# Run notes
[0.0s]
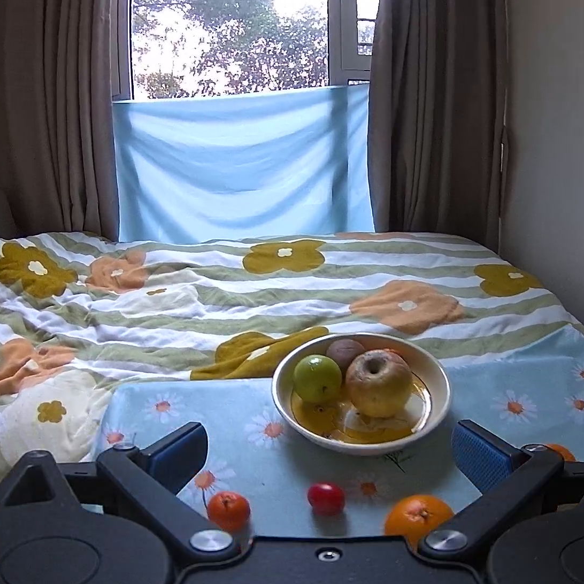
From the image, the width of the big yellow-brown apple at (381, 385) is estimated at 70 millimeters.
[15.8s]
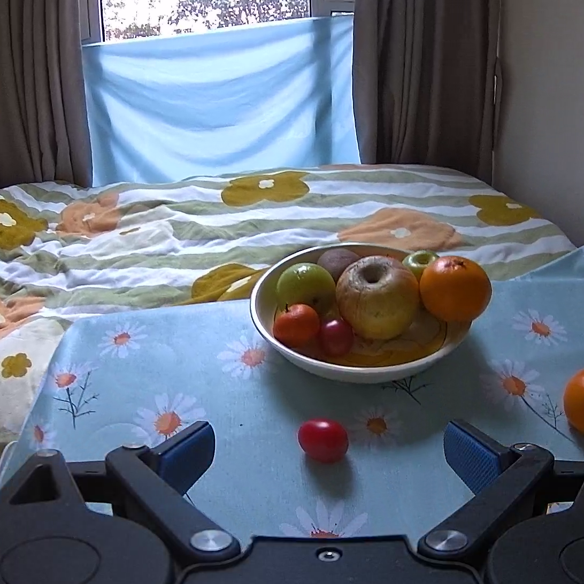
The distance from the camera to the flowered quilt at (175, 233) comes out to 944 millimeters.
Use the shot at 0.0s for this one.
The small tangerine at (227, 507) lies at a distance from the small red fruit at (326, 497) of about 86 millimeters.
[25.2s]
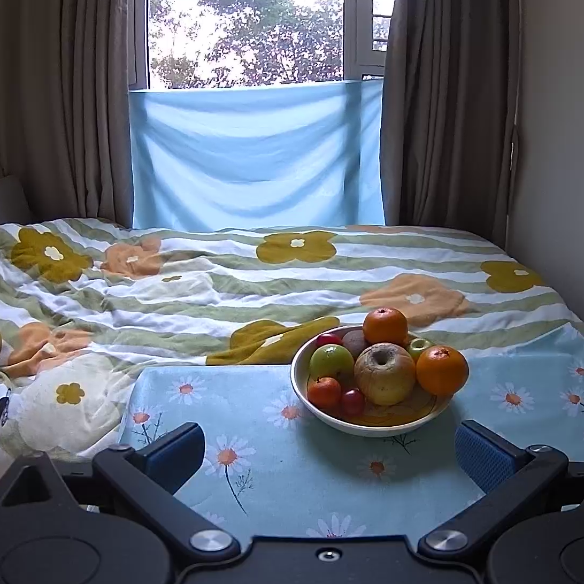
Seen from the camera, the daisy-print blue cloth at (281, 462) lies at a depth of 405 millimeters.
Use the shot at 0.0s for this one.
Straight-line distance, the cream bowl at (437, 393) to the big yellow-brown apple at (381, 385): 88 millimeters.
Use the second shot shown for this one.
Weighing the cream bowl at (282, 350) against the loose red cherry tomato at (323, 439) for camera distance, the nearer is the loose red cherry tomato.
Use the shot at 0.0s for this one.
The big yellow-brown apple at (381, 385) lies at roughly 394 millimeters from the camera.
